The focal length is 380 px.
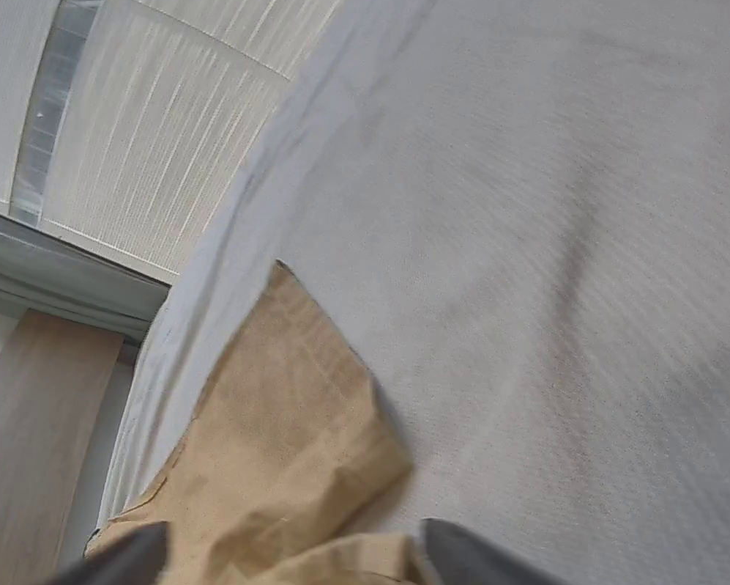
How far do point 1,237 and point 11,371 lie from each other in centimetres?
45.0

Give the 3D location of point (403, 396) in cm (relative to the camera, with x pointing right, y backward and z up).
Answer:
(1.6, -15.3, -4.2)

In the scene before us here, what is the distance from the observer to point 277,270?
1.044ft

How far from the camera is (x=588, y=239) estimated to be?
0.375 feet

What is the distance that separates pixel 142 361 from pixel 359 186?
1095 millimetres

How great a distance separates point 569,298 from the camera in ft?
0.368

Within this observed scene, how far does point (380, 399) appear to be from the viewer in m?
0.163

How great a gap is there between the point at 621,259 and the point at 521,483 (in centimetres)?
6.9

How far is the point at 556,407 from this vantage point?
0.101 metres

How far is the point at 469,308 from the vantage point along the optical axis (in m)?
0.144

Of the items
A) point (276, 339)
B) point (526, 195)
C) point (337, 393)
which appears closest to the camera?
point (526, 195)

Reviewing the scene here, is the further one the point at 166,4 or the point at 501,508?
the point at 166,4

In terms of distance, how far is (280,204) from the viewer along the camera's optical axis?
424 mm

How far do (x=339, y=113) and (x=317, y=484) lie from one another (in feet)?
1.167

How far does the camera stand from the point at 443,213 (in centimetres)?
18.2

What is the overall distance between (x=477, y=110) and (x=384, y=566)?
0.673 feet

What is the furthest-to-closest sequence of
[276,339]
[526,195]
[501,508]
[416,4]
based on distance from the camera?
[416,4]
[276,339]
[526,195]
[501,508]

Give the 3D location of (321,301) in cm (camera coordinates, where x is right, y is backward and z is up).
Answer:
(-2.8, -24.7, -0.6)

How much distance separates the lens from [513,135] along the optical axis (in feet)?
0.528

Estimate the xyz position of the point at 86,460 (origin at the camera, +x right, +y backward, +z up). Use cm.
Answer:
(-81.0, -85.5, -49.0)

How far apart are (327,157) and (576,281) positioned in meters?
0.289

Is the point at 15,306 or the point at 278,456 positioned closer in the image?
the point at 278,456
